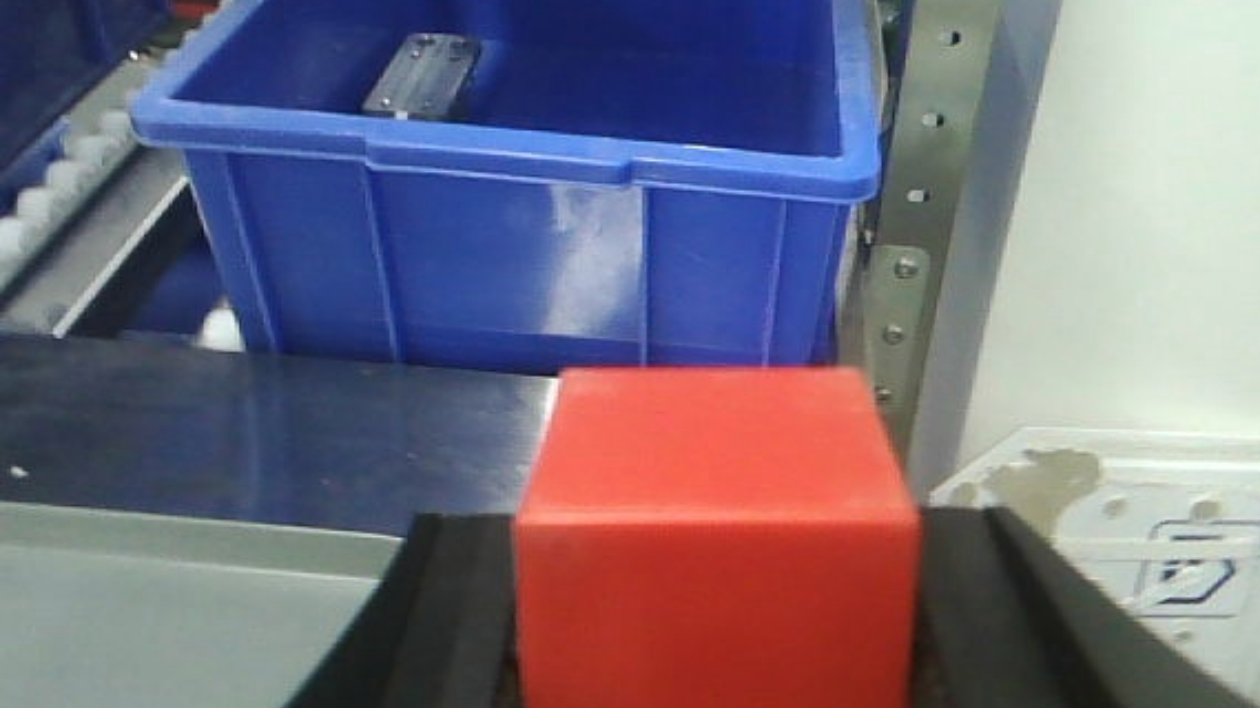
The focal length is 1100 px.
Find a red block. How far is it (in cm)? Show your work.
Pixel: (720, 545)
Edges: (517, 606), (915, 606)
Size in pixels = 915 - 517 = 398 px
Physical size ≈ 3.3 cm
Depth = focal length · physical size / size in pixels = 1100 · 3.3 / 398 = 9.1 cm
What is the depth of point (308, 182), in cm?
51.2
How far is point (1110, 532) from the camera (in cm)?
82.6
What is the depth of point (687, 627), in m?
0.092
